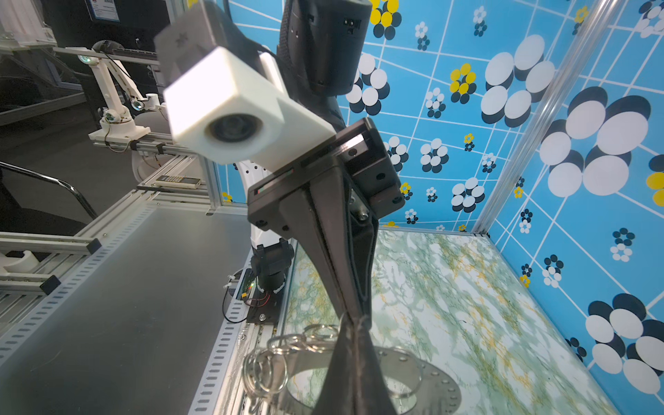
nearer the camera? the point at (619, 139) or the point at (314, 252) The point at (314, 252)
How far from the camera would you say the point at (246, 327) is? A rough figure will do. ~50 centimetres
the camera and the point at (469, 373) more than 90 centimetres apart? No
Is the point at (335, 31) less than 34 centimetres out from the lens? Yes
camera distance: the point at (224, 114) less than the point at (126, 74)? Yes
